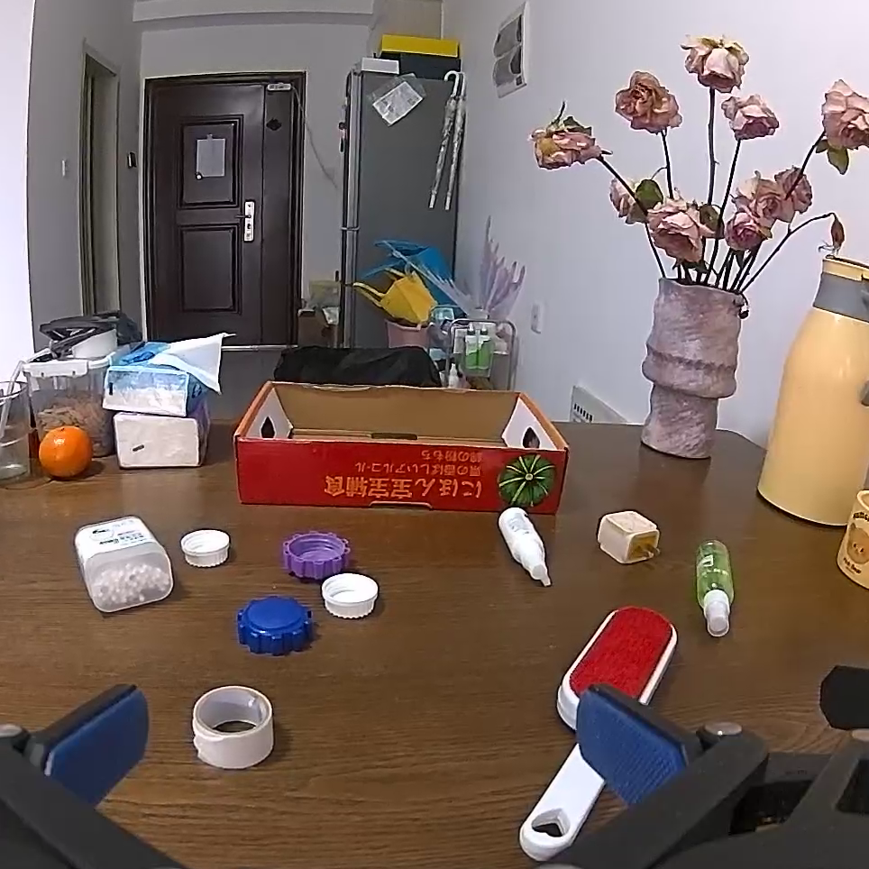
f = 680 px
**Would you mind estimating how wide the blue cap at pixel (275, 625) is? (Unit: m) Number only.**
0.051

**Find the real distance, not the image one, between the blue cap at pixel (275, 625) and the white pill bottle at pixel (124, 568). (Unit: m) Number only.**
0.129

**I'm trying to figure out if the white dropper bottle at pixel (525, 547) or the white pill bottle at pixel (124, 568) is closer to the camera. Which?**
white pill bottle

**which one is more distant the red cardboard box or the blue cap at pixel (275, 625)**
red cardboard box

